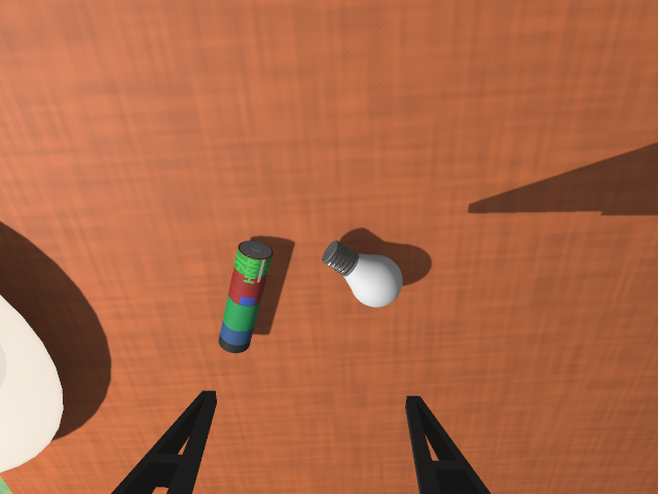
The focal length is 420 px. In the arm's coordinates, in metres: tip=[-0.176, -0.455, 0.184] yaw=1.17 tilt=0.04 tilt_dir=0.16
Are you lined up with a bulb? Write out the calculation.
Bulb: at (366, 274)
Going straight down, the gripper lands at: (316, 228)
Error right in the picture ≈ 0.025 m
Error up in the picture ≈ -0.013 m
Picture right, in the arm's axes = (cos(yaw), sin(yaw)) = (cos(1.17), sin(1.17)) = (0.390, 0.921)
Picture up, in the arm's axes = (-sin(yaw), cos(yaw)) = (-0.921, 0.390)
Move = error right * picture right + error up * picture up = 0.025 * (0.390, 0.921) + (-0.013) * (-0.921, 0.390) = (0.022, 0.018) m
Target = tip + move = (-0.176, -0.455) + (0.022, 0.018) = (-0.154, -0.437) m
Length of the move = sqrt(0.022^2 + 0.018^2) = 0.028 m
Lined up (within 0.02 m)? 0.028 >= 0.02, so no
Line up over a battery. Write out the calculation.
Battery: at (245, 295)
Going straight down, the gripper lands at: (316, 228)
Error right in the picture ≈ -0.037 m
Error up in the picture ≈ -0.031 m
Picture right, in the arm's axes = (cos(yaw), sin(yaw)) = (cos(1.17), sin(1.17)) = (0.390, 0.921)
Picture up, in the arm's axes = (-sin(yaw), cos(yaw)) = (-0.921, 0.390)
Move = error right * picture right + error up * picture up = -0.037 * (0.390, 0.921) + (-0.031) * (-0.921, 0.390) = (0.014, -0.046) m
Target = tip + move = (-0.176, -0.455) + (0.014, -0.046) = (-0.162, -0.501) m
Length of the move = sqrt(0.014^2 + (-0.046)^2) = 0.048 m
Lined up before the move (within 0.02 m)? 0.048 >= 0.02, so no
